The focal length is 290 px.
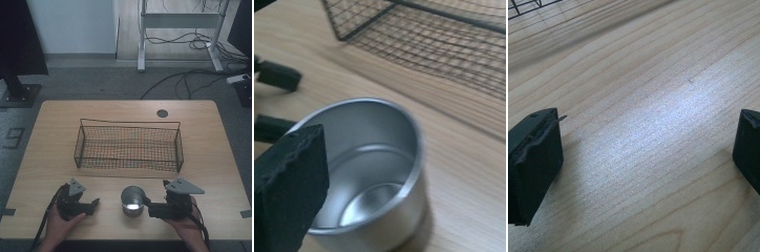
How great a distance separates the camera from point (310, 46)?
15.52 inches

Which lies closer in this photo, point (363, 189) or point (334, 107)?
point (334, 107)

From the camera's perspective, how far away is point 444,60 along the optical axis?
0.309m

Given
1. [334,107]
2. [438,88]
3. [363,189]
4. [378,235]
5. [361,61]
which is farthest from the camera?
[361,61]

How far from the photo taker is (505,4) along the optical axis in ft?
1.167

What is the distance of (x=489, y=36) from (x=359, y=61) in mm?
151

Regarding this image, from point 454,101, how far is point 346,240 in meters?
0.175

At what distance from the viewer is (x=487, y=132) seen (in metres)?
0.233

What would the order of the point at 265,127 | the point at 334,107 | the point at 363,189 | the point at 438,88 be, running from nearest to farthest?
the point at 334,107, the point at 363,189, the point at 265,127, the point at 438,88

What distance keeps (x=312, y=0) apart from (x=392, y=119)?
394 millimetres

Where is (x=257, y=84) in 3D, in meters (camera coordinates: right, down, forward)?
(-0.140, -0.049, 0.360)

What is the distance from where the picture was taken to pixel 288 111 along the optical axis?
1.029 ft

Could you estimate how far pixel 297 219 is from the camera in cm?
7.8

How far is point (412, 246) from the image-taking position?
19.0cm

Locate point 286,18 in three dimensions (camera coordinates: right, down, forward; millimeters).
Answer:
(-139, -164, 466)

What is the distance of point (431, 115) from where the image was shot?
26.2 cm

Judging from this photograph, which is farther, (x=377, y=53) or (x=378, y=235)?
(x=377, y=53)

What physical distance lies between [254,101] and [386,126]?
21.2cm

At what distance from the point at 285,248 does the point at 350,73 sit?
0.274m

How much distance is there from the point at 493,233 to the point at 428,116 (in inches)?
4.57

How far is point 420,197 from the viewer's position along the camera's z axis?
0.147 metres

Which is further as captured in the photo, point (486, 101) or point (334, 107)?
point (486, 101)

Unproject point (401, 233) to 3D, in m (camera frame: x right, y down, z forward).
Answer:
(0.011, 0.054, 0.147)
